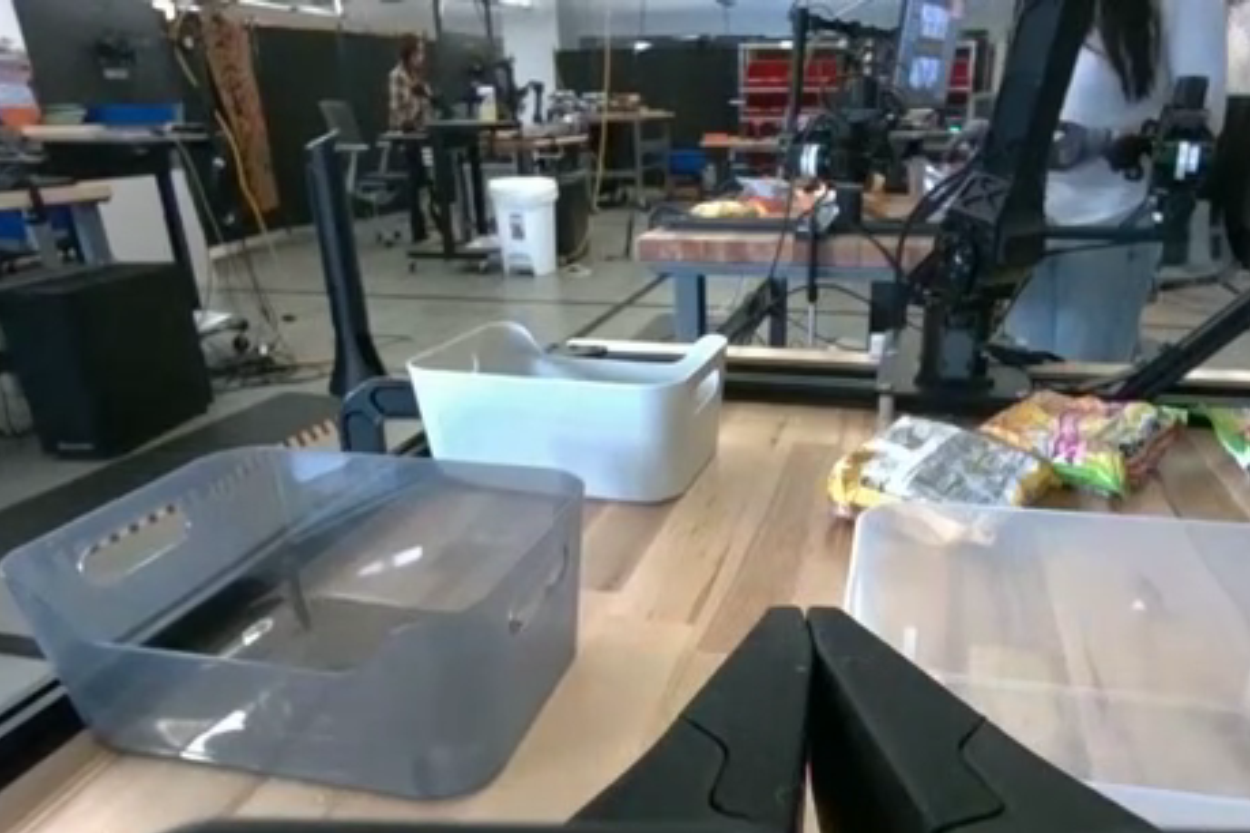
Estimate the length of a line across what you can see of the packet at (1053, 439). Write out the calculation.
Real size: about 12.6 cm
Edge pixels: (981, 431), (1162, 453)
Apparent size = sqrt((1162 - 981)^2 + (453 - 431)^2) = 182 px
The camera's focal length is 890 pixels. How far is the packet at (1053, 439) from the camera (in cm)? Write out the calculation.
Distance from the camera = focal length * real size / apparent size = 890 * 12.6 / 182 = 61.6 cm
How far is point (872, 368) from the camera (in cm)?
79.8
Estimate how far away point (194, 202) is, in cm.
377.5
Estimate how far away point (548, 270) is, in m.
5.61
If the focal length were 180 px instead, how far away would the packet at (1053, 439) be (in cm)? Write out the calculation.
Distance from the camera = focal length * real size / apparent size = 180 * 12.6 / 182 = 12.5 cm
